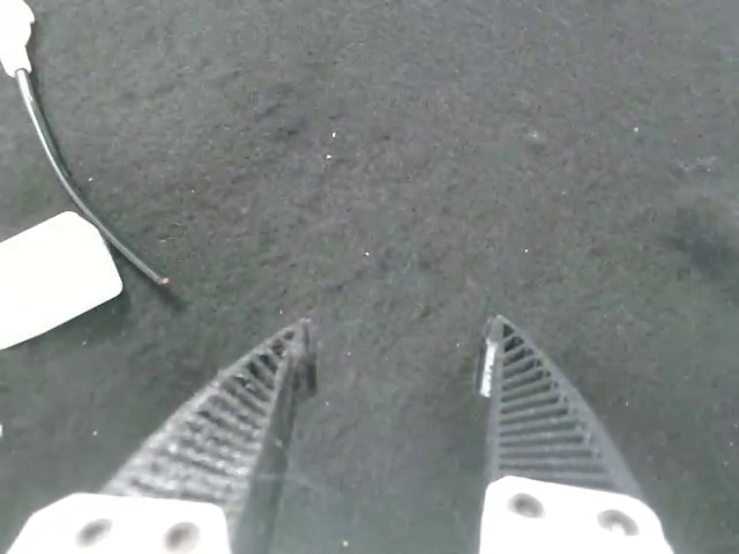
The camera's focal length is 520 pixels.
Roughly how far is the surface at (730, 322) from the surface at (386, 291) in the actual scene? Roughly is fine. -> Looks like 12 cm.
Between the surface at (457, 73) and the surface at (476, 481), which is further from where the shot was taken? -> the surface at (457, 73)
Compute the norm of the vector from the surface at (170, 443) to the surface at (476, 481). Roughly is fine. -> About 11 cm, straight-line.
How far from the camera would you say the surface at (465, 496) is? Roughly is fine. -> Somewhere near 16 cm.
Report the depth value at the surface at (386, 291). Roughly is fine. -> It's roughly 19 cm from the lens.
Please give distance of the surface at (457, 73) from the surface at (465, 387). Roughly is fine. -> Close to 13 cm.
